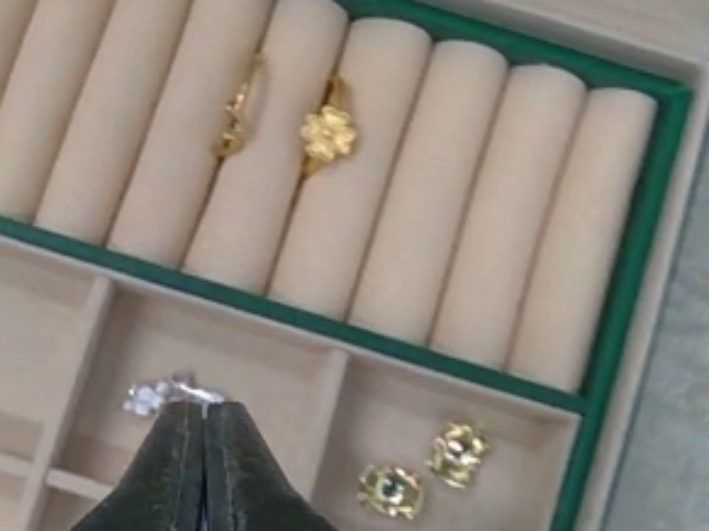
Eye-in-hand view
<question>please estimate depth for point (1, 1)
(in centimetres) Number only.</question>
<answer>20.8</answer>
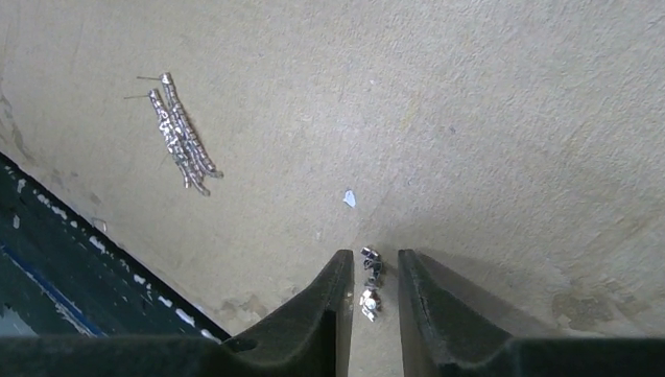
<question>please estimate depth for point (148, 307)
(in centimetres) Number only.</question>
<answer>24.5</answer>
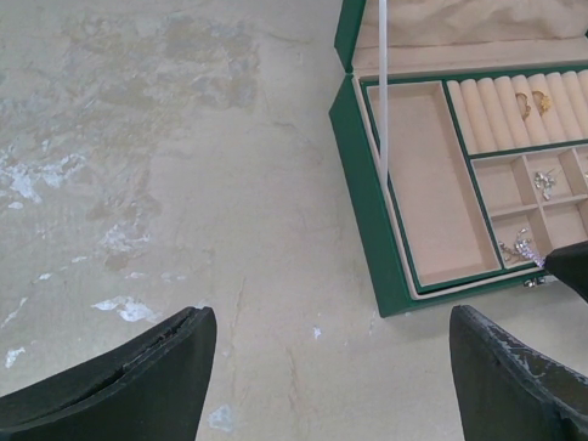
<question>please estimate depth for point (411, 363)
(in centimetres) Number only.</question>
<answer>37.5</answer>
